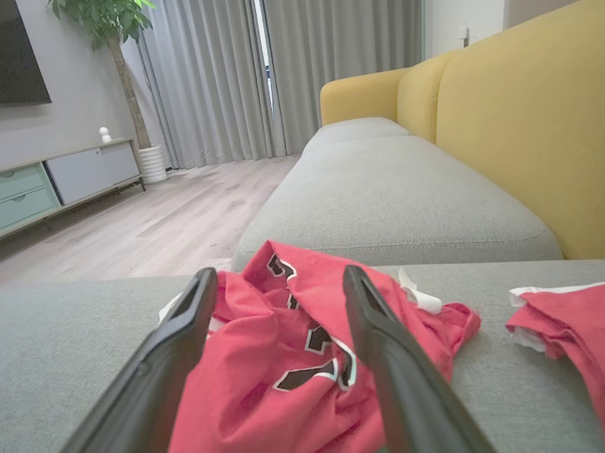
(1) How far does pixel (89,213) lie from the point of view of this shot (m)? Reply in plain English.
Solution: 2.41 metres, roughly.
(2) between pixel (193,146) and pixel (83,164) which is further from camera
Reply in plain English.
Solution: I'd go with pixel (193,146).
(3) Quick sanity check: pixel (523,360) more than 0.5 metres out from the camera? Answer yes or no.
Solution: no
